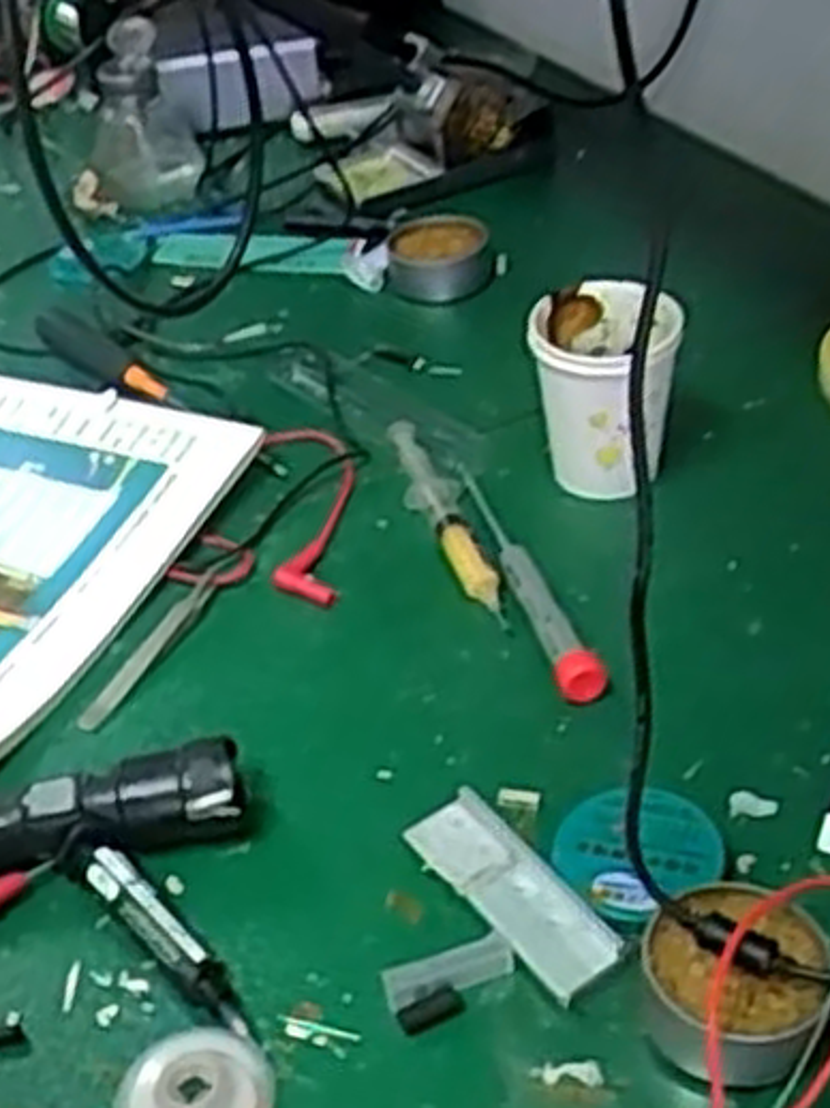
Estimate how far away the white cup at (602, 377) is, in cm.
75.2
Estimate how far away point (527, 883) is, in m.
0.56
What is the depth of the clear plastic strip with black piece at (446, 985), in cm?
53.1
